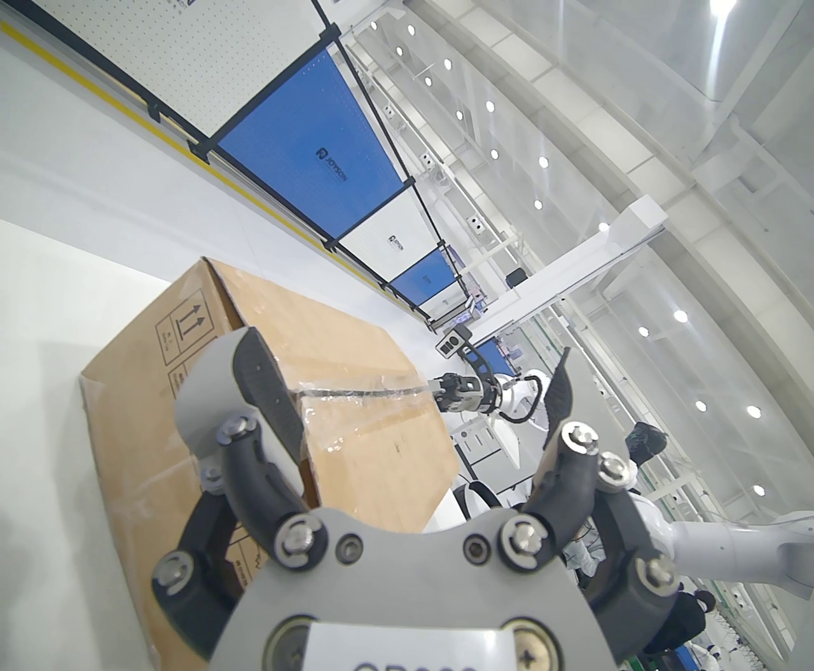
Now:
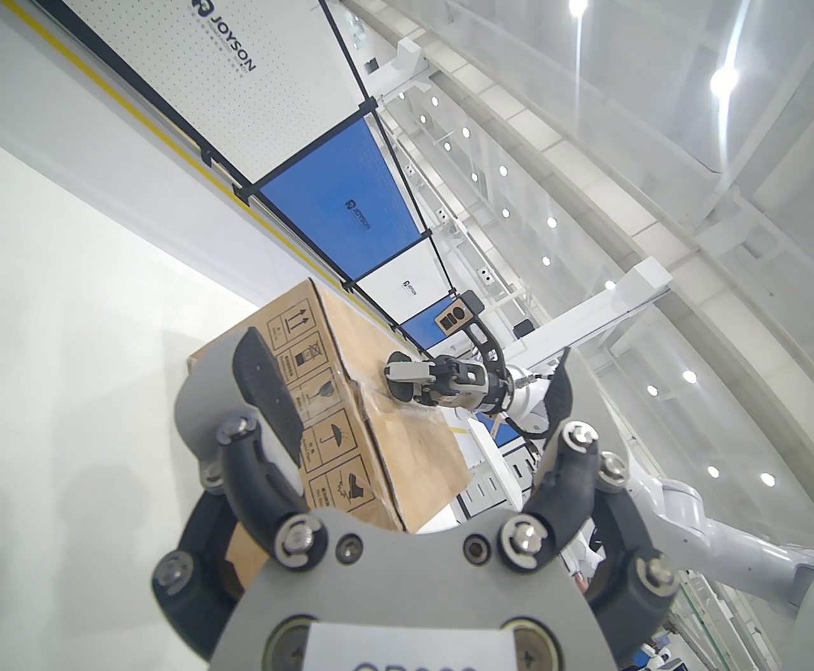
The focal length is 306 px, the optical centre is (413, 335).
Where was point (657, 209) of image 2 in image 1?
[653, 142]
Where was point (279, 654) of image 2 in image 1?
on the gripper
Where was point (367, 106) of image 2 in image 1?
[329, 35]
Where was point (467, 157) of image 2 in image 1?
[451, 93]
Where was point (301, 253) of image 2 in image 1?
[274, 214]
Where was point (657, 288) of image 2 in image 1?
[651, 228]
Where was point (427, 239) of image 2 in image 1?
[410, 188]
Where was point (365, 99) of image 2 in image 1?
[326, 26]
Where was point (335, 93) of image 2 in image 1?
[292, 20]
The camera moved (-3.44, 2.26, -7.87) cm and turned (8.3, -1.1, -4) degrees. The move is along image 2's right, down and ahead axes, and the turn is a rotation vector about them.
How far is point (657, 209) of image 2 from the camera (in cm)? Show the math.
Same point in image 1: (653, 142)
Lens distortion: too large to triangulate
Estimated depth ≈ 458.9 cm
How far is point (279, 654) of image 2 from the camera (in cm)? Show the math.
Same point in image 1: it moves with the camera, so can't triangulate
Estimated depth ≈ 4.7 cm
